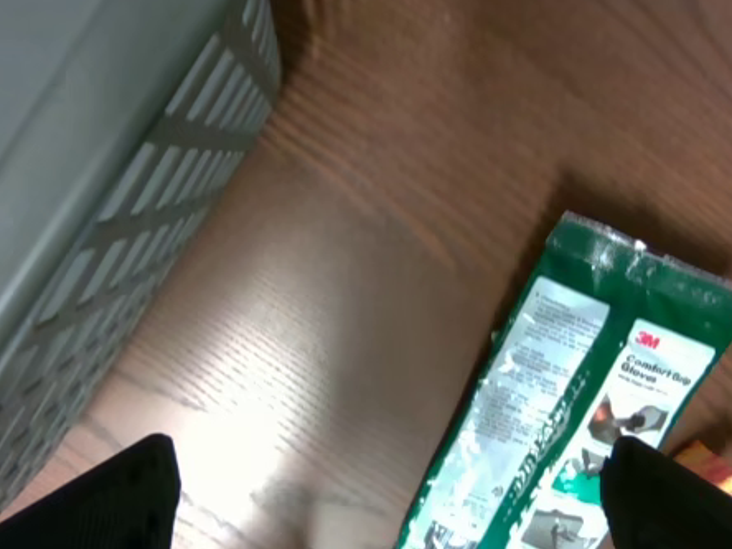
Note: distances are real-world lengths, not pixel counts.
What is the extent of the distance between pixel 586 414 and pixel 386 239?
0.580 ft

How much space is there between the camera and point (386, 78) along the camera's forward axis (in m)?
0.355

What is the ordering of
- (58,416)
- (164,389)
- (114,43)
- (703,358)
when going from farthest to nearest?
1. (164,389)
2. (703,358)
3. (58,416)
4. (114,43)

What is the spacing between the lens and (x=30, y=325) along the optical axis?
166mm

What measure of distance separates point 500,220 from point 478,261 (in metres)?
0.032

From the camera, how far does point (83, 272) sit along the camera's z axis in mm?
182

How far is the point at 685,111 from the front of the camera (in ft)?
1.153

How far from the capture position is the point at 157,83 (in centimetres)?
14.5

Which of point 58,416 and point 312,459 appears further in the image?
point 312,459

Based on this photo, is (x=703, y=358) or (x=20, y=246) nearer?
(x=20, y=246)

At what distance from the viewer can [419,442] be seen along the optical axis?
1.280 feet

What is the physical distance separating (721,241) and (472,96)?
0.202 meters

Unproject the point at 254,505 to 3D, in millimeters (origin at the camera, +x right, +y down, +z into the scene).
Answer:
(-83, 172, 400)

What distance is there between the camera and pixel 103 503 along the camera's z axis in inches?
2.99

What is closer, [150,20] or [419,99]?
[150,20]

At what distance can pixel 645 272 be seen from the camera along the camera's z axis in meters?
0.329

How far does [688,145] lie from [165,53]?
0.346 metres

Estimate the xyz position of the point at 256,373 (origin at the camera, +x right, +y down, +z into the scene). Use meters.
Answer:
(-0.078, 0.071, 0.386)

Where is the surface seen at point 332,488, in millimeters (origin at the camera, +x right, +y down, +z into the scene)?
(-25, 159, 397)

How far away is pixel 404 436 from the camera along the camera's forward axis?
0.390m

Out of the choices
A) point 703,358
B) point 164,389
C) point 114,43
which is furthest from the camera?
point 164,389

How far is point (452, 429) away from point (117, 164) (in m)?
0.292

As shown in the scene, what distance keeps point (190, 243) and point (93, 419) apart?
0.152 m
